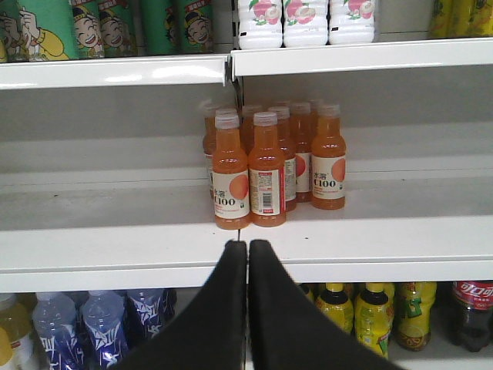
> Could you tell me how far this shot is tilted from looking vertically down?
69 degrees
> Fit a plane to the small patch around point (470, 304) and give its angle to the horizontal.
86 degrees
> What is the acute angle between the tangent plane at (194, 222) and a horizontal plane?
0 degrees
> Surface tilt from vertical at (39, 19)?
1 degree
